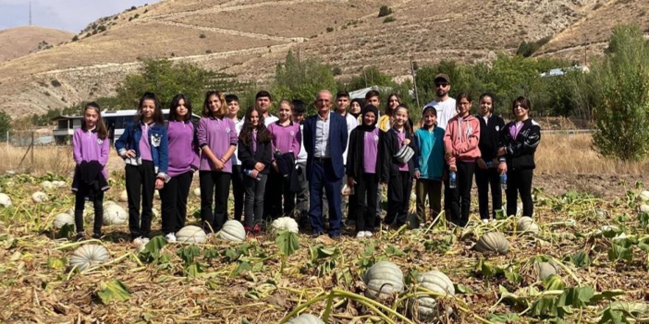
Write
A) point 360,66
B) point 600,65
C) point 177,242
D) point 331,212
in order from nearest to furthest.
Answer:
point 177,242 → point 331,212 → point 600,65 → point 360,66

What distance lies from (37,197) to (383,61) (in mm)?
51316

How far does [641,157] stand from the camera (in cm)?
1393

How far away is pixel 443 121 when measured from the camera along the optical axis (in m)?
8.31

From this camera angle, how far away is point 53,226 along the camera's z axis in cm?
764

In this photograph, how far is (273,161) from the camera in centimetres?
800

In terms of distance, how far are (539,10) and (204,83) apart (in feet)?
132

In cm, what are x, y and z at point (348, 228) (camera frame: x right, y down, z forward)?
(31, 87, 816)

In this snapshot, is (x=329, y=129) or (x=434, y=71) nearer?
(x=329, y=129)

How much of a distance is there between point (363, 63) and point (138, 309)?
56.4 meters

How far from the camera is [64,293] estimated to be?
4.69m

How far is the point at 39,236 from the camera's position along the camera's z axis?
23.2 ft

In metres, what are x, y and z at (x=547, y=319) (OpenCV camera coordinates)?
(1.49, 1.06, 4.16)

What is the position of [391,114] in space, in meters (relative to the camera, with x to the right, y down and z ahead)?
(0.92, -0.66, 8.52)

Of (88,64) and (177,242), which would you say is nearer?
(177,242)

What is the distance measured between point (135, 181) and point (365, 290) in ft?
11.1

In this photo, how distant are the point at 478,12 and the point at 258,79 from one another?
26965mm

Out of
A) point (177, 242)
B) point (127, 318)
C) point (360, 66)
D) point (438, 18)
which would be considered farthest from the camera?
point (438, 18)

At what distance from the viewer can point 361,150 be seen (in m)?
7.45

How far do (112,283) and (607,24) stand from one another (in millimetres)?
64972

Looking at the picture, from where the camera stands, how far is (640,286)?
498 centimetres

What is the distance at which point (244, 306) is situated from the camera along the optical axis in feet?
14.0

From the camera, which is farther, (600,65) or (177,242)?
(600,65)
